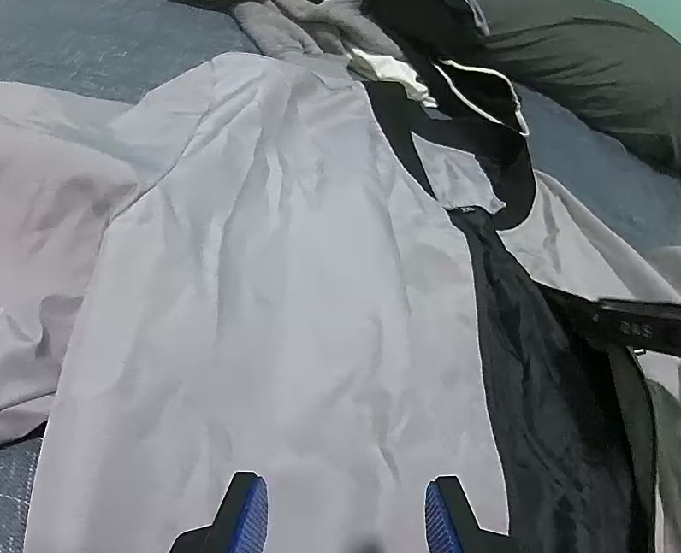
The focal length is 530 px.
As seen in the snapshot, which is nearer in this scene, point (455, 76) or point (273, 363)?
point (273, 363)

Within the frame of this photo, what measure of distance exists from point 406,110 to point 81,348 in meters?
0.348

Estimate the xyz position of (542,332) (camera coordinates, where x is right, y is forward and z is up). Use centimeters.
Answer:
(11.6, 28.7, -3.0)

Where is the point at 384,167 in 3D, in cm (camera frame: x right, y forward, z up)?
(3.0, 35.7, 7.6)

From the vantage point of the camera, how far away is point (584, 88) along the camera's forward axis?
2.786ft

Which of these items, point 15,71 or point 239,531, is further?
point 15,71

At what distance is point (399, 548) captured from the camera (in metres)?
0.169

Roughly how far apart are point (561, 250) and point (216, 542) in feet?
1.183

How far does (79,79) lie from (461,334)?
288mm

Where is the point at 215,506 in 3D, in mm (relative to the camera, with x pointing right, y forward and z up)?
(-37, 140, -66)

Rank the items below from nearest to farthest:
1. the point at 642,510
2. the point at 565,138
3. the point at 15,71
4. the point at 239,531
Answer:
the point at 239,531
the point at 642,510
the point at 15,71
the point at 565,138

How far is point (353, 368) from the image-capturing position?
0.209 meters

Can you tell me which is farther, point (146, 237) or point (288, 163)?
point (288, 163)

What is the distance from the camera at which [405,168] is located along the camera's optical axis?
14.89 inches

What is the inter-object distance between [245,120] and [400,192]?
112mm

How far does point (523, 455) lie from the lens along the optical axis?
231 mm

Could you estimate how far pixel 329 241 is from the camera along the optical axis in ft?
0.847

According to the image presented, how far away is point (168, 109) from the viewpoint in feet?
0.917

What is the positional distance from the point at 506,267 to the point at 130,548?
0.264 metres

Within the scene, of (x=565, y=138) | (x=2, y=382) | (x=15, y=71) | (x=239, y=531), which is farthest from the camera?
(x=565, y=138)

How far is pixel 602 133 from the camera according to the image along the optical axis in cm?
92.5

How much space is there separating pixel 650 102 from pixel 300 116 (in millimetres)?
866

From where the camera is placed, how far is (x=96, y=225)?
18.9 centimetres
